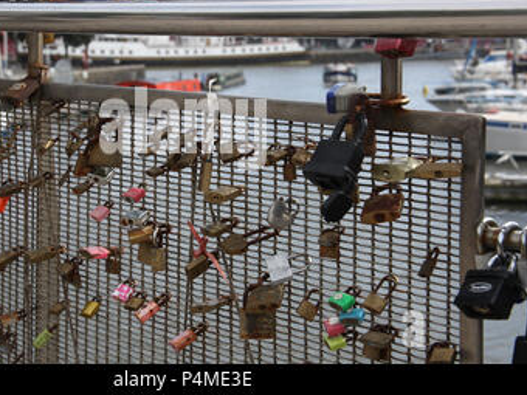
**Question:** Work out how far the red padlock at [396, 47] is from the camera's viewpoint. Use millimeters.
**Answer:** 1126

